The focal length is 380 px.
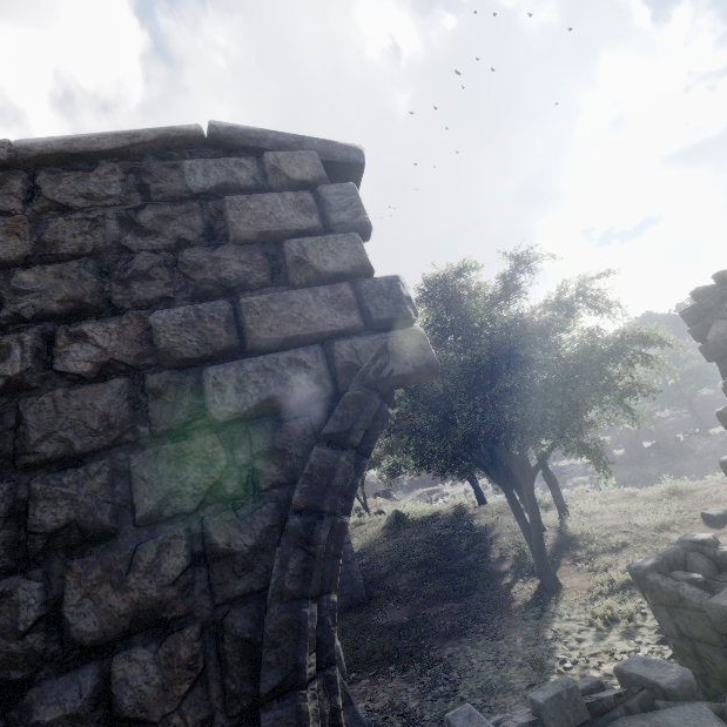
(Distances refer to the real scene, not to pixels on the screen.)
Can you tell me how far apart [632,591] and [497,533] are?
22.5ft

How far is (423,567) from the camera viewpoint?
49.5 feet

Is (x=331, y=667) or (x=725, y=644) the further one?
(x=725, y=644)

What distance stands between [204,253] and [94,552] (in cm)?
175

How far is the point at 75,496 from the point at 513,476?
15759 millimetres

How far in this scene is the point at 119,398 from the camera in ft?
6.48

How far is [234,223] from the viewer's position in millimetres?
2526

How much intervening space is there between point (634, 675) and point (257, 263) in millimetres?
6568

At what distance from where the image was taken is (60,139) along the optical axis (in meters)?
2.63

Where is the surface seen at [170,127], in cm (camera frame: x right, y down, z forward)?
(-146, -179, 285)

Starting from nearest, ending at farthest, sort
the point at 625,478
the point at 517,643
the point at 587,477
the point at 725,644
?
the point at 725,644 < the point at 517,643 < the point at 625,478 < the point at 587,477

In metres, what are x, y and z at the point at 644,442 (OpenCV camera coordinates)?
(47.24, 13.22, 63.11)

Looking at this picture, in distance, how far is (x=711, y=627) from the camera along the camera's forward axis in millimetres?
4897

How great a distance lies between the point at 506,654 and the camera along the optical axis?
844 centimetres

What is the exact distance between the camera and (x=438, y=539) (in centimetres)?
1683

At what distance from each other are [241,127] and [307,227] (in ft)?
3.59

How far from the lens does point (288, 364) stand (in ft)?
7.06

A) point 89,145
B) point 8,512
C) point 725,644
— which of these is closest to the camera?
point 8,512

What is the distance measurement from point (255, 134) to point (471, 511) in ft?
75.0

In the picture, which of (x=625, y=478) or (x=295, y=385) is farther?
(x=625, y=478)

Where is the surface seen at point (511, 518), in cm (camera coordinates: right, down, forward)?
(716, 749, 1815)

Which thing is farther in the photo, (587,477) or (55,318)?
(587,477)

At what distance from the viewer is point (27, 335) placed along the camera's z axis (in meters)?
2.04
